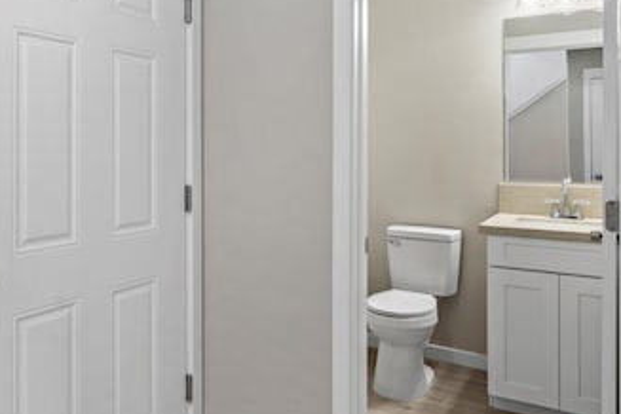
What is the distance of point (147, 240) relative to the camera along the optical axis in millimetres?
2000

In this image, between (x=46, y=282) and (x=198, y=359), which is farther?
(x=198, y=359)

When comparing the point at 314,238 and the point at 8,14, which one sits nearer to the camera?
the point at 8,14

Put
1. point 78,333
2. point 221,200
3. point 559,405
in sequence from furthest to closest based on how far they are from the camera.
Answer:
point 559,405 > point 221,200 > point 78,333

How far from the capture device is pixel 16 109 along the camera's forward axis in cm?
148

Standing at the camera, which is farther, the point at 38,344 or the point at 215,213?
the point at 215,213

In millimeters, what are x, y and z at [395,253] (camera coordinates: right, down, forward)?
(503, 267, 3462)

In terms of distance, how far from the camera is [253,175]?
2141mm

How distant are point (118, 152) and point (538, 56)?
2.48 metres

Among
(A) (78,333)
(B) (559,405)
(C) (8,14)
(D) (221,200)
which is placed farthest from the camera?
(B) (559,405)

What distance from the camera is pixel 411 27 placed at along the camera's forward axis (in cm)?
350

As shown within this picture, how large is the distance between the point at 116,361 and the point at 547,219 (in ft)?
7.77

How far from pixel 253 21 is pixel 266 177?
2.00ft

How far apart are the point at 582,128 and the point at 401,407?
180cm

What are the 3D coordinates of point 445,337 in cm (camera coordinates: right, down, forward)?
(81, 78, 359)

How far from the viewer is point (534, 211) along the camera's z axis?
3.27 metres

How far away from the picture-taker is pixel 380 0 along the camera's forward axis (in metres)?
3.59

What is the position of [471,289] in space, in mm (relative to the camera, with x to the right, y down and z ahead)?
(949, 477, 3486)

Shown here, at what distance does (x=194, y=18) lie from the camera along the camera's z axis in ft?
6.92

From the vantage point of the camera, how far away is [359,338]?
6.64 ft

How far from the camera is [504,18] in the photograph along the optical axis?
3252mm

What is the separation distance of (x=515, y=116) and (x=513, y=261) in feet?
3.05

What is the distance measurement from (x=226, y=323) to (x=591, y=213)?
209 cm
